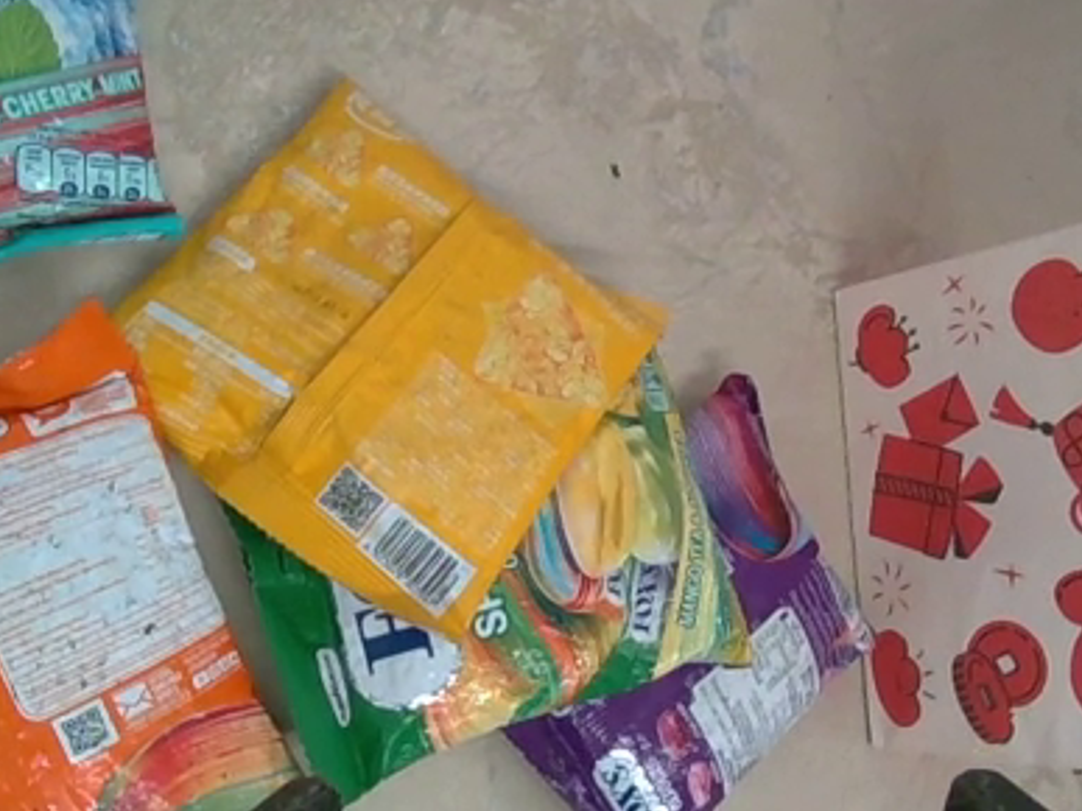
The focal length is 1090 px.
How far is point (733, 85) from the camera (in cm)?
48.2
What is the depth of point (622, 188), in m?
0.432
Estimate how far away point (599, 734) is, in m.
0.371
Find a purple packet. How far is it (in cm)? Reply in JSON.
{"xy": [650, 759], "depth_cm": 37.9}
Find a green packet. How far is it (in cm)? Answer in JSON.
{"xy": [613, 597], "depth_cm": 35.3}
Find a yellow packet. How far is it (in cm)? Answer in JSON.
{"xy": [412, 460], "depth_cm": 30.6}
